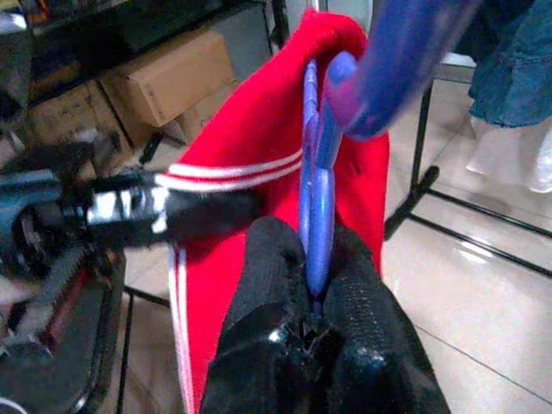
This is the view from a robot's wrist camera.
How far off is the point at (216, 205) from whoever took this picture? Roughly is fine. 5 in
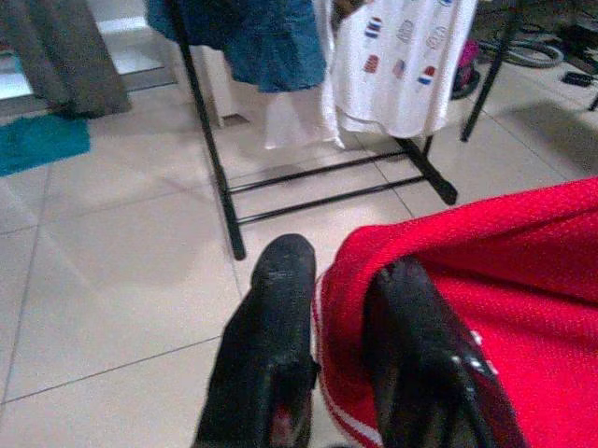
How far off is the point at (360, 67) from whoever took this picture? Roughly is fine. 37 in
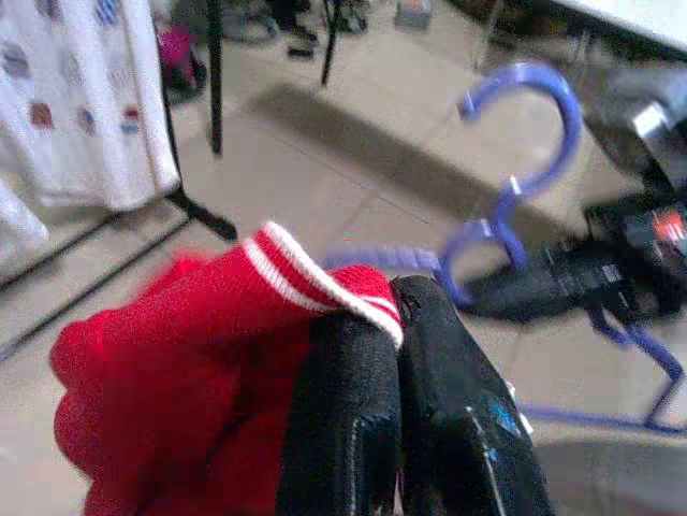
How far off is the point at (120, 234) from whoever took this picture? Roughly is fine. 40 in
